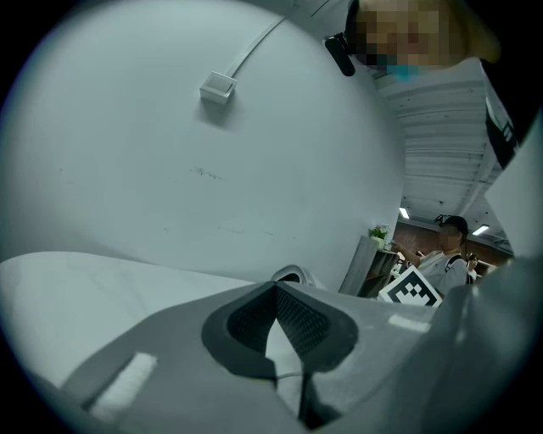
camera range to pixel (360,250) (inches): 28.8
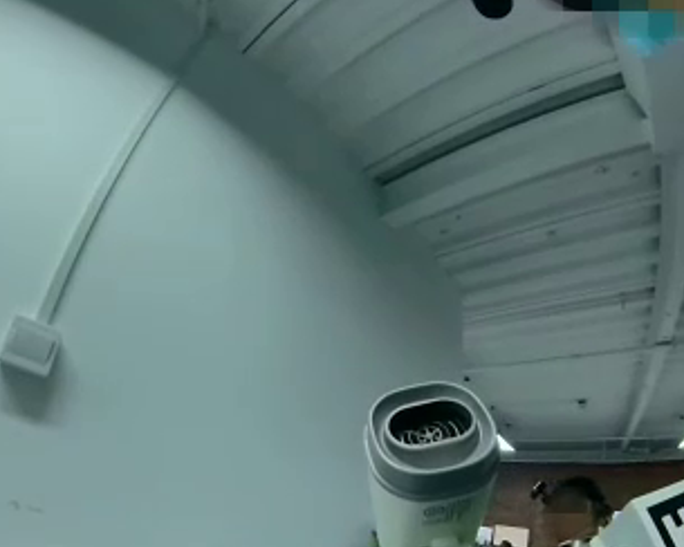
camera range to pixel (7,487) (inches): 11.0
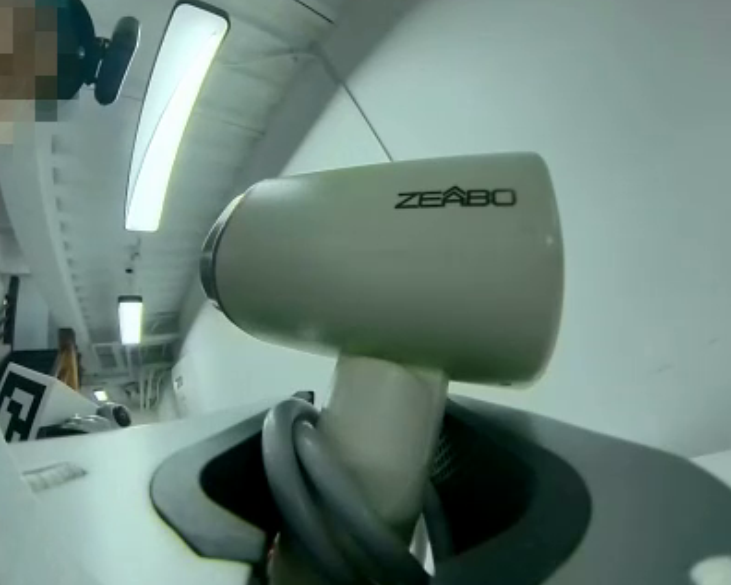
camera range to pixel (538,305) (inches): 2.6
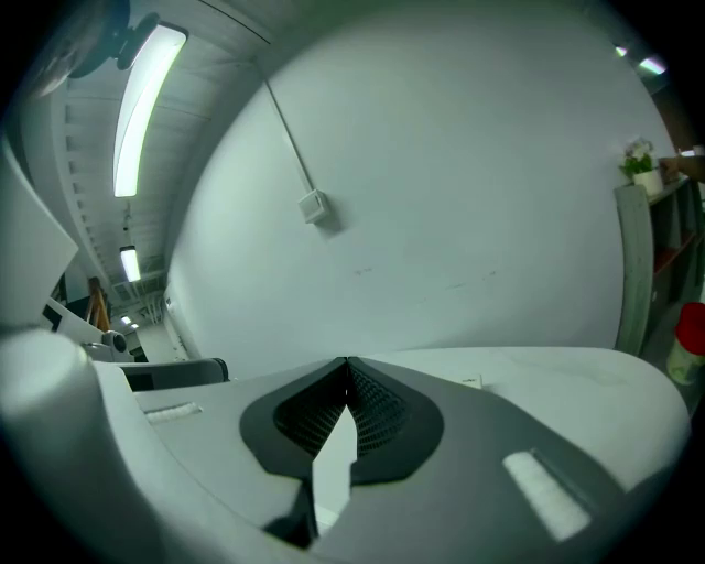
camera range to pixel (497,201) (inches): 12.6
